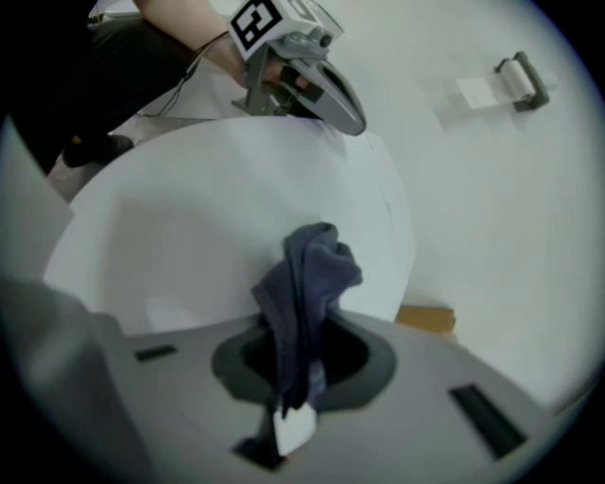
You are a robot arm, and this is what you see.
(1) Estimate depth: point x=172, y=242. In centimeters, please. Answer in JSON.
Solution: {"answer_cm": 7.0}
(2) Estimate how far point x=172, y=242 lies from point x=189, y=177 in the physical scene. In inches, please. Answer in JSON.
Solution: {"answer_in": 1.8}
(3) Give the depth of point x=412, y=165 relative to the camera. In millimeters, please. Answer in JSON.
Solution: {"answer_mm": 415}
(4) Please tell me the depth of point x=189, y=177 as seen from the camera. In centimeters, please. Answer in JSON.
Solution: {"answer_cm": 7.7}
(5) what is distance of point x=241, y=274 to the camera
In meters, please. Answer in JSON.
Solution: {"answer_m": 0.096}
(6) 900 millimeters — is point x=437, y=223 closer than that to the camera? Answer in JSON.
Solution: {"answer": true}
